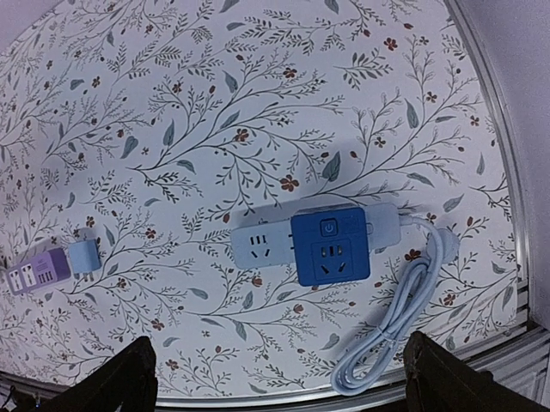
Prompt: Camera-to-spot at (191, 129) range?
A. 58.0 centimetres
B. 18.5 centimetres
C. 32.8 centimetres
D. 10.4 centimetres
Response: C

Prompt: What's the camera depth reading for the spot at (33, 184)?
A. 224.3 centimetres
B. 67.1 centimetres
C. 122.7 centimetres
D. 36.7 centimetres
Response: D

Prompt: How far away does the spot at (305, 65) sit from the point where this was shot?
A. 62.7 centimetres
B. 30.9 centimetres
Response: B

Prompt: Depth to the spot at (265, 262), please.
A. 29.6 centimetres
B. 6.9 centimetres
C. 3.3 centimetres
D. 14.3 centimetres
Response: A

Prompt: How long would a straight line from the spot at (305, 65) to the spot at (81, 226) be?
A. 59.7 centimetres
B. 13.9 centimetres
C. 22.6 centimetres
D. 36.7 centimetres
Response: D

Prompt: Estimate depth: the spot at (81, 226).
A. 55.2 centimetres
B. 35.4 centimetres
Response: B

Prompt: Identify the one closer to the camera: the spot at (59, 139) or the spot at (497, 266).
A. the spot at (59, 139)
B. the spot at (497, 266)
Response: B

